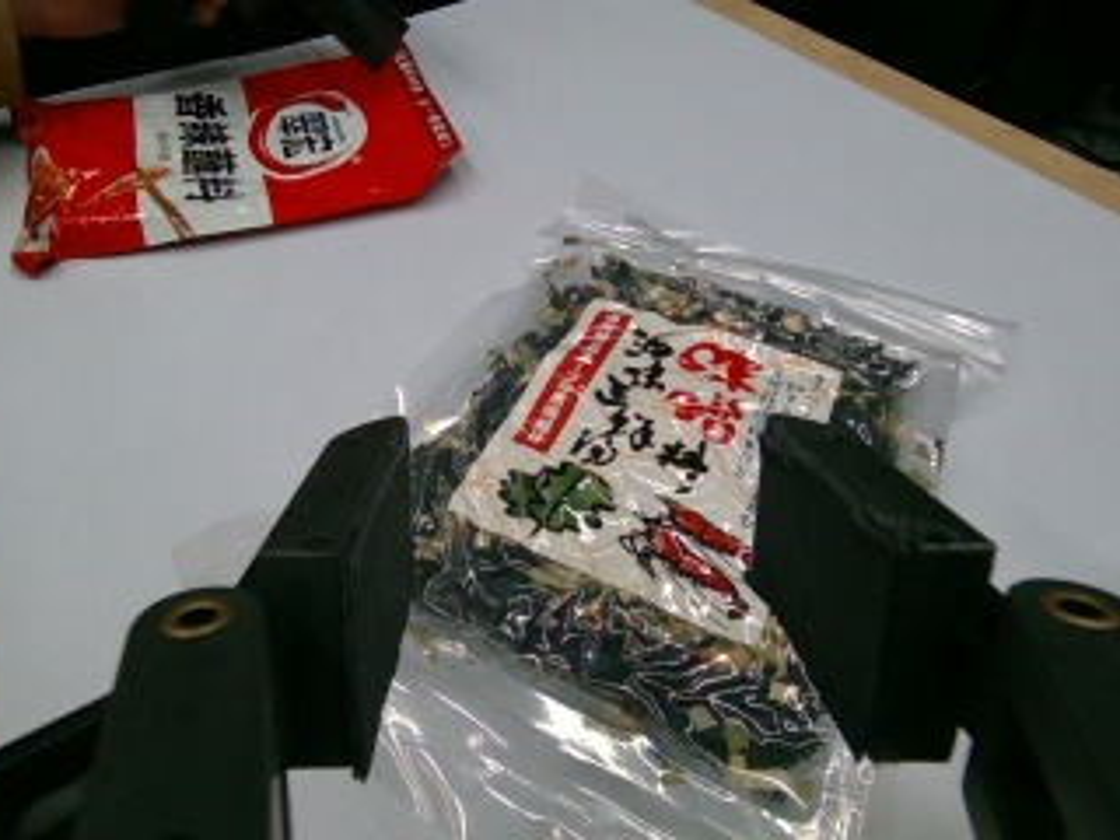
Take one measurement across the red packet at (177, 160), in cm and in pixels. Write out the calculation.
True size ≈ 20.3 cm
Endpoints: (29, 189), (438, 109)
Size in the image = √((438 − 29)² + (189 − 109)²) = 417 px
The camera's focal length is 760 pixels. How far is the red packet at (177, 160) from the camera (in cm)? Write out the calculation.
Distance from the camera = focal length × true size ÷ size in the image = 760 × 20.3 ÷ 417 = 37.0 cm
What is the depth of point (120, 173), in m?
0.365
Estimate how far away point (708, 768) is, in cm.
19.1
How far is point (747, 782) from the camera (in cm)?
18.9
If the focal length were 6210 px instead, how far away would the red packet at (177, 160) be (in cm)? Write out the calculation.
Distance from the camera = focal length × true size ÷ size in the image = 6210 × 20.3 ÷ 417 = 302.3 cm
